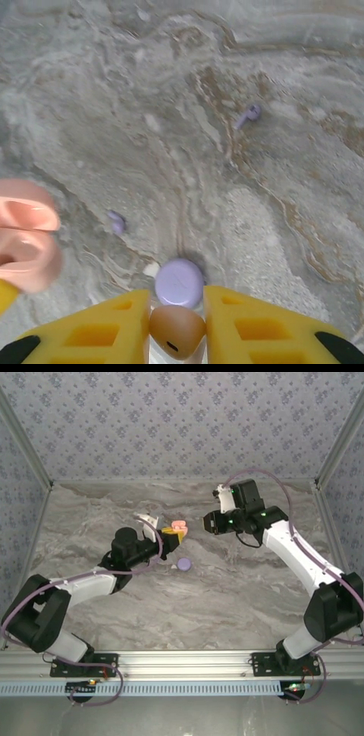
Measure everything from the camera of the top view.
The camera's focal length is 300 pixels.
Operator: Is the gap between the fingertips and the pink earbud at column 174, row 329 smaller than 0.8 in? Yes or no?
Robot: yes
